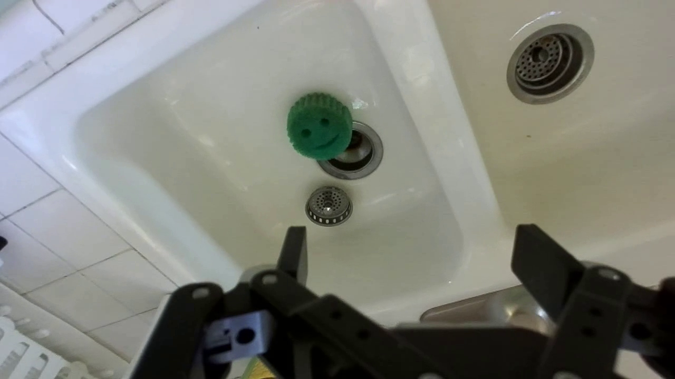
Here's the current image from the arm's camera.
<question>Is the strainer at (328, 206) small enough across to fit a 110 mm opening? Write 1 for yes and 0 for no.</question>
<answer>1</answer>
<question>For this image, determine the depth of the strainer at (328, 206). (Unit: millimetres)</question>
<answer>672 mm</answer>
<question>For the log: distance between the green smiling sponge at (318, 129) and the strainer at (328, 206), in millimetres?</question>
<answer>154 mm</answer>
